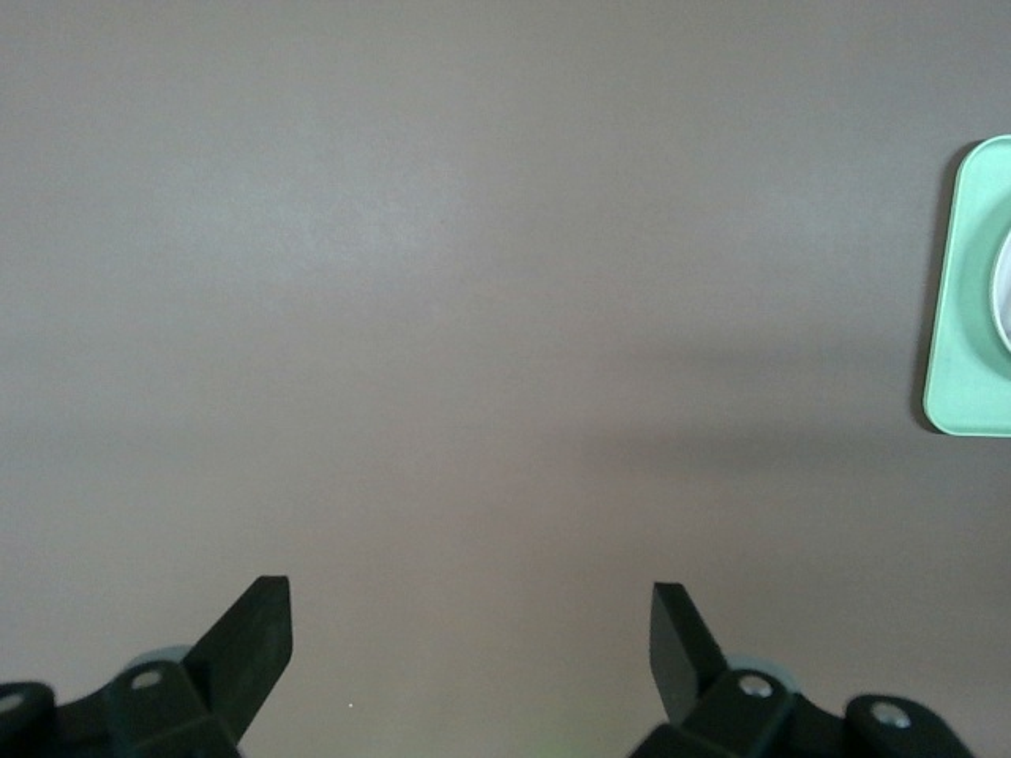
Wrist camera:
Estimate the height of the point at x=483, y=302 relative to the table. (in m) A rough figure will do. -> 0.00 metres.
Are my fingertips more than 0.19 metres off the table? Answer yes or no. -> Yes.
